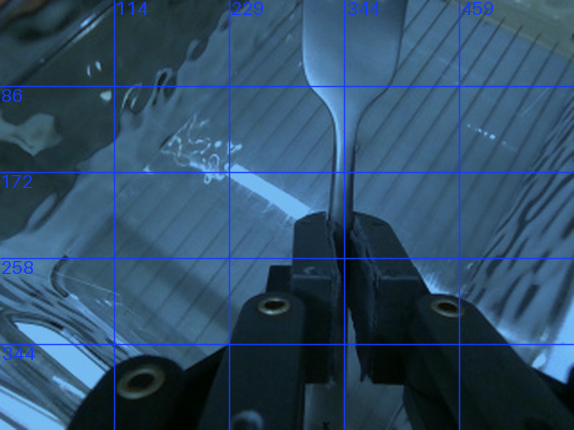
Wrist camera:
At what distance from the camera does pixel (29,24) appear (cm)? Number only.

13

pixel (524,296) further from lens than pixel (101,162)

No.

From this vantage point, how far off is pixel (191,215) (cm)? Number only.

18

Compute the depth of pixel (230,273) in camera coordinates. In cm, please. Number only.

17

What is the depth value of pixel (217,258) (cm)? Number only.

17

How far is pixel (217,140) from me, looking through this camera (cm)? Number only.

19

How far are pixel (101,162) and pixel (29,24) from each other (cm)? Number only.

5

